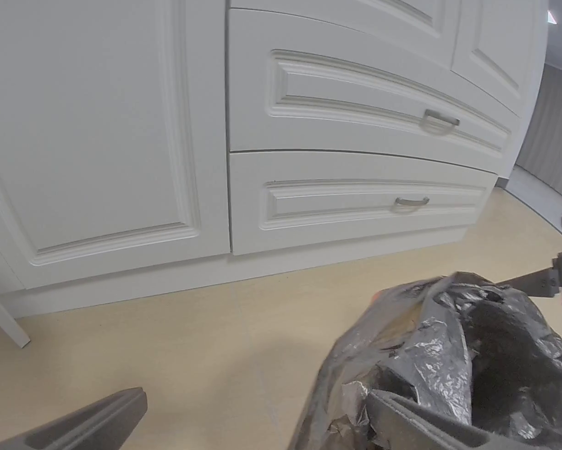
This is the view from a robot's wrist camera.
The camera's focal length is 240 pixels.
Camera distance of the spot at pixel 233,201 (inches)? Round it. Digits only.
14
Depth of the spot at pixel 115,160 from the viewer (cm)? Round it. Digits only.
27
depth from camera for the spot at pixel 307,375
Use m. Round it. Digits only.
0.32
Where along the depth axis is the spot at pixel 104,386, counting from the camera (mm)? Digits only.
245
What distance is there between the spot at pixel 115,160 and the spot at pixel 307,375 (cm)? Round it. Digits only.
41
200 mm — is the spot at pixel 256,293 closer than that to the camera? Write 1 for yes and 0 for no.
0
